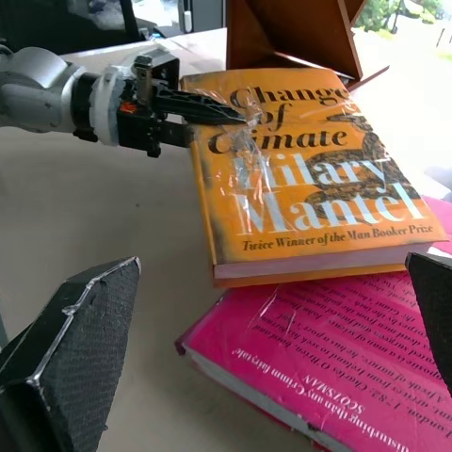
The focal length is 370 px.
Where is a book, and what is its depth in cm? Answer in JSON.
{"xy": [306, 198], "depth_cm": 24.6}
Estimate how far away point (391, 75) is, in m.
0.623
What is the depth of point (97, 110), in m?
0.299
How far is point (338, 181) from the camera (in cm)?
25.6
